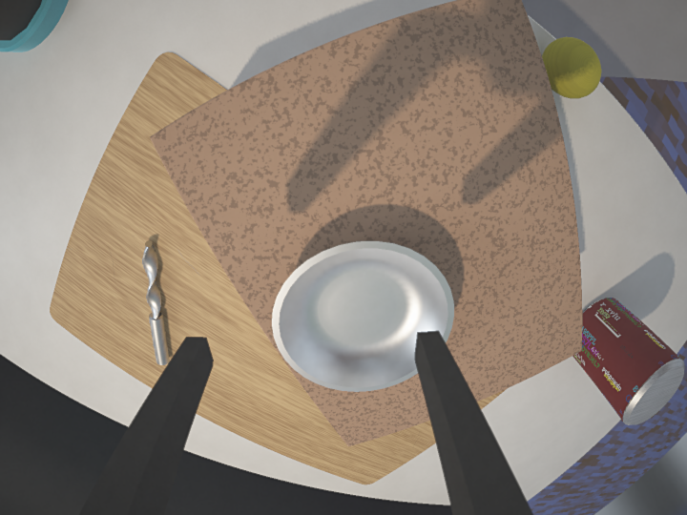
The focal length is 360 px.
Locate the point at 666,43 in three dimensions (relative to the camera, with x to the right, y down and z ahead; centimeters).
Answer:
(59.9, -39.7, 37.7)

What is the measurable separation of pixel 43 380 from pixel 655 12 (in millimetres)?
1046

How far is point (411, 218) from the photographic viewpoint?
0.497 feet

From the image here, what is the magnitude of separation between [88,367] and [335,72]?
14.01 inches

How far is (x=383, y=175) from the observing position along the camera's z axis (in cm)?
14.3

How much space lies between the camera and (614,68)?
0.604m

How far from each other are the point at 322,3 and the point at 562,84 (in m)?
0.158

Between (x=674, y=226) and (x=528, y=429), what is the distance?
0.290 metres

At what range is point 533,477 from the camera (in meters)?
0.426

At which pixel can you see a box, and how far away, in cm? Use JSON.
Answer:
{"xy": [407, 171], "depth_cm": 14.3}

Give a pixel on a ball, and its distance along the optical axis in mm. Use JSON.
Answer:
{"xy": [572, 67], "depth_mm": 164}

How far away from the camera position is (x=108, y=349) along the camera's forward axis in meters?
0.276

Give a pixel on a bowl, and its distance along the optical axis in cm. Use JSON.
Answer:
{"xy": [360, 315], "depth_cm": 16.6}

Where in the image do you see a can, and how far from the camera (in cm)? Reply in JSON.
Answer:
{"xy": [627, 361], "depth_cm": 21.7}

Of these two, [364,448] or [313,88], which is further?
[364,448]

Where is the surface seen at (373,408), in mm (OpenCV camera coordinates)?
(18, 91, 200)

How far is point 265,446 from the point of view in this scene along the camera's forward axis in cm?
33.8

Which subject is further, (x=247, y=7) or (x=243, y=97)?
(x=247, y=7)

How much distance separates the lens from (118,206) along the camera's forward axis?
22.3 cm

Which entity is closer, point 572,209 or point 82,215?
point 572,209

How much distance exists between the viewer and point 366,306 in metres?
0.164
